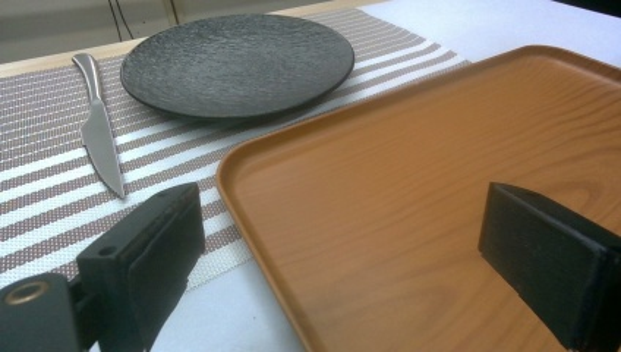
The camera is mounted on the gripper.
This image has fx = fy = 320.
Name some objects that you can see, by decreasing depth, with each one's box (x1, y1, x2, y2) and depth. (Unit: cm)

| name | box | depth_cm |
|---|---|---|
| black round plate | [120, 15, 354, 119] | 30.0 |
| silver knife | [72, 53, 124, 198] | 24.0 |
| striped placemat | [0, 9, 467, 287] | 19.4 |
| brown wooden tray | [218, 47, 621, 352] | 18.7 |

